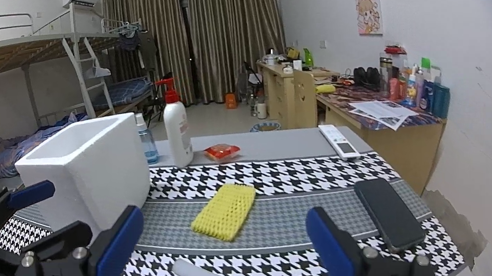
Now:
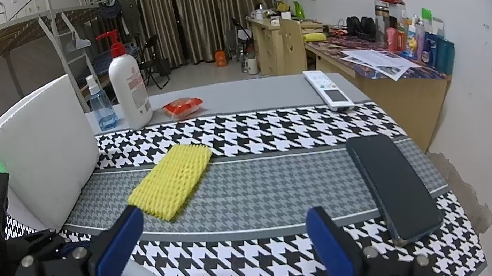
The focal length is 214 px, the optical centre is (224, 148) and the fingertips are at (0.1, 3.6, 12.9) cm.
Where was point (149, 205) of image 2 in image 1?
[213, 229]
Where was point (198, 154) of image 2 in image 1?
[247, 192]
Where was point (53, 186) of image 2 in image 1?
[118, 209]
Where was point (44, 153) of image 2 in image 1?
[113, 179]
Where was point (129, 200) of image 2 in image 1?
[193, 225]
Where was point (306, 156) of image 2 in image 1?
[325, 195]
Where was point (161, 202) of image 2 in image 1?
[224, 226]
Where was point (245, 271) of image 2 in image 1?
[291, 271]
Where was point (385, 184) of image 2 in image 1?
[383, 213]
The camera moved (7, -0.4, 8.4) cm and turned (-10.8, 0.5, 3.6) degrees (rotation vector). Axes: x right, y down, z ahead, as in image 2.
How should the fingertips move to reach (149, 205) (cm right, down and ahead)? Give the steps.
Same point in image 1: (213, 229)
Lens distortion: too large to triangulate
Depth by eye ~ 21.9 cm
Right of the camera ~ -8.2 cm
Down from the camera ~ 6.3 cm
From the fingertips = (right, down, depth) - fingertips = (-8.2, 6.3, 21.9) - (0.1, 3.6, 12.9) = (-8.3, 2.7, 9.0) cm
If I closed now, would that point be between the fingertips? no
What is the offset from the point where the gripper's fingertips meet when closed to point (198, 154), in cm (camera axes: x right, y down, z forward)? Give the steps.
Same point in image 1: (247, 192)
Lens distortion: small
Corrected for the turn = (247, 192) rotated by (10.8, -0.5, -3.6) degrees = (246, 150)
Shift in x = 246 - 198 = 48 px
Pixels from centre = 246 - 224 = 22 px
Depth = (focal length * move right - pixels from centre * move ahead) / shift = (214 * 7 - 22 * 8.4) / 48 = (1498 - 184.8) / 48 = 1313.2 / 48 = 27.4 cm
Right of the camera = (x - centre x) * depth / focal length = (198 - 224) * 27.4 / 214 = -3.3 cm
Down from the camera = (y - centre y) * depth / focal length = (154 - 148) * 27.4 / 214 = 0.8 cm
From the fingertips = (right, down, depth) - fingertips = (-3.3, 0.8, 27.4) - (0.1, 3.6, 12.9) = (-3.4, -2.8, 14.5) cm
If I closed now, would that point be between the fingertips? no
